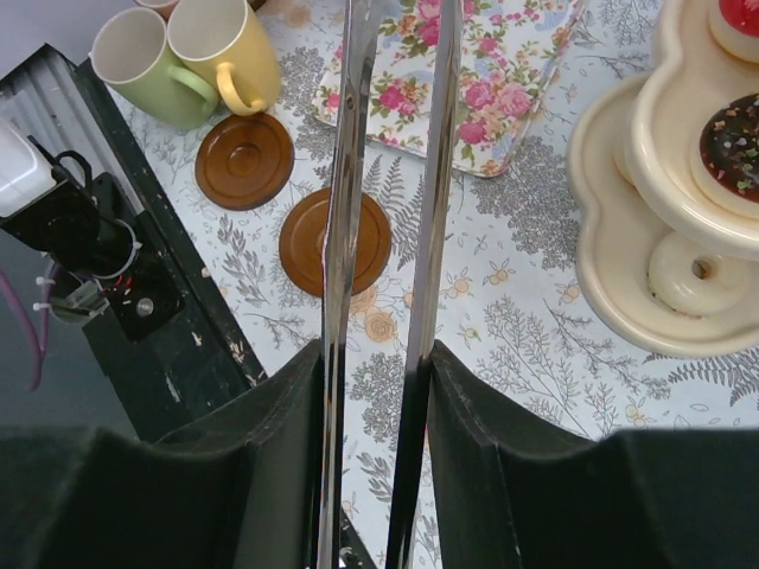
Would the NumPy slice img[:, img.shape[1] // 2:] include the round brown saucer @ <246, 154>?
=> no
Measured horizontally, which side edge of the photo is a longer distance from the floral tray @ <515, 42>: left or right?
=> left
